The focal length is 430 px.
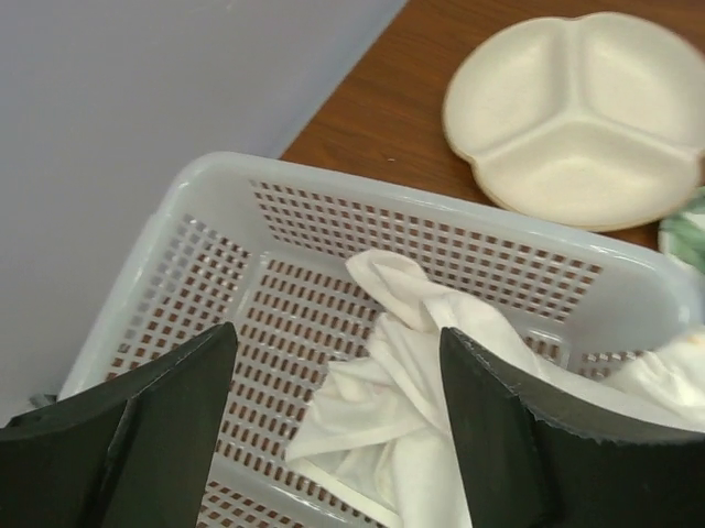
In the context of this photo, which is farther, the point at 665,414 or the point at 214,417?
the point at 665,414

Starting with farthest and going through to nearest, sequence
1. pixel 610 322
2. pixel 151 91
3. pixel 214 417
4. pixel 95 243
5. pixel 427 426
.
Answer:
pixel 95 243 > pixel 151 91 > pixel 427 426 > pixel 610 322 > pixel 214 417

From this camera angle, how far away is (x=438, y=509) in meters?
0.275

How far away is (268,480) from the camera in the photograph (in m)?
0.331

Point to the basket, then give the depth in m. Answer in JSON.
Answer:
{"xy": [221, 188], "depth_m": 0.325}

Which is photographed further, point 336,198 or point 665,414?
point 336,198

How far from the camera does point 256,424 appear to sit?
34.8cm

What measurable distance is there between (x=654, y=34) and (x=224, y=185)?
38.0 cm

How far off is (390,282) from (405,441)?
111 mm

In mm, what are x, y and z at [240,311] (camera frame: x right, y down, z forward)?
(-106, 39, 382)

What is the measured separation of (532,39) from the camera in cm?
38.6

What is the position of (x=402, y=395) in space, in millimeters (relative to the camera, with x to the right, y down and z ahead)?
(31, 91, 306)

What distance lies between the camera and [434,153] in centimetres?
40.1

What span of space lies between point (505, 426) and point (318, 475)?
27.6cm

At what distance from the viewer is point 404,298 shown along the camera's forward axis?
300 mm

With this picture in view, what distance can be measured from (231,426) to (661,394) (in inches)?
11.77

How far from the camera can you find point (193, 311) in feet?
1.156

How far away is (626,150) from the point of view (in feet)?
1.115
